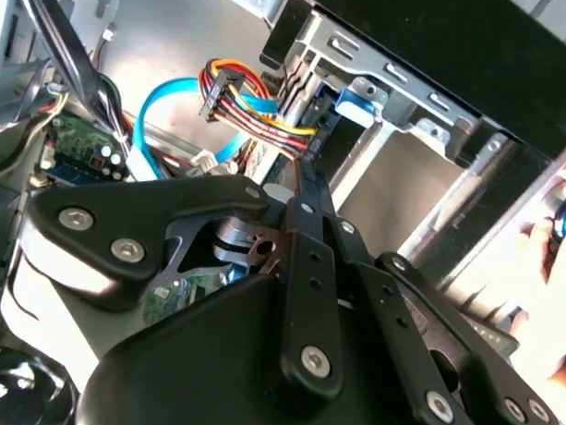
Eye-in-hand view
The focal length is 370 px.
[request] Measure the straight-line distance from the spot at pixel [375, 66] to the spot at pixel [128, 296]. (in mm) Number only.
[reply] 120
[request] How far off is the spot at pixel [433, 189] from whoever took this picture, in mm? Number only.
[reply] 205
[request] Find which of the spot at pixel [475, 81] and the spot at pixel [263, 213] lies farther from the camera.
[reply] spot at pixel [475, 81]
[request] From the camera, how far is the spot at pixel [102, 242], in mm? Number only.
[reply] 70
